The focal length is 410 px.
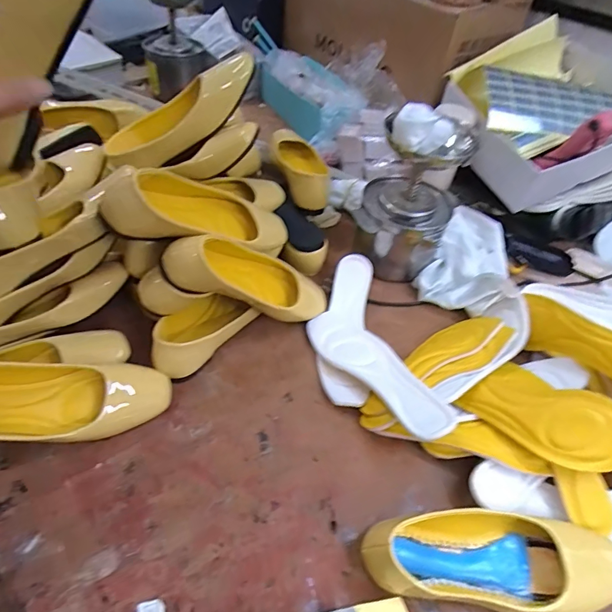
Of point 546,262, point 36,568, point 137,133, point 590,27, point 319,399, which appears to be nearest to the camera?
point 36,568

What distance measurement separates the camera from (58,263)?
479 mm

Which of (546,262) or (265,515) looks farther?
(546,262)

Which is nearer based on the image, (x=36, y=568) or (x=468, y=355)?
(x=36, y=568)

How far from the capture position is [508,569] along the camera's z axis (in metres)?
0.400

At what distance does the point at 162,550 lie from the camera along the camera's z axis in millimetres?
394

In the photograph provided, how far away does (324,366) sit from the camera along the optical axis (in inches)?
21.17

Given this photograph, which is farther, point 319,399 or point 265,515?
point 319,399

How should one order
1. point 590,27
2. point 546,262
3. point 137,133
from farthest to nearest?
point 590,27 → point 546,262 → point 137,133

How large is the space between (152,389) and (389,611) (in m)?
0.330

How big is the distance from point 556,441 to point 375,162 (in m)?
0.585

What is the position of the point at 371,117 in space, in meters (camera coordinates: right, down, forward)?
(0.127, -0.369, 0.805)

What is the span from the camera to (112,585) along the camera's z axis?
37.2cm

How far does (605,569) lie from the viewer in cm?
38.7

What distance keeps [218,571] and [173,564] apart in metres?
0.043

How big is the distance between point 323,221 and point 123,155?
335 millimetres

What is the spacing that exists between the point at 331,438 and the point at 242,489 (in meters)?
0.114

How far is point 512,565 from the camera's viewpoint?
40.2 cm

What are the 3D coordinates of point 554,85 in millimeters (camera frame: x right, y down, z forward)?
(425, -377, 703)

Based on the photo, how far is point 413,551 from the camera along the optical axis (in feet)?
1.319

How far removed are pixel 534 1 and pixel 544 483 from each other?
888 millimetres

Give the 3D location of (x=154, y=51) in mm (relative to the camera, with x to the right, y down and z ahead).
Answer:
(-392, -659, 1064)

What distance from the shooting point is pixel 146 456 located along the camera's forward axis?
0.454m
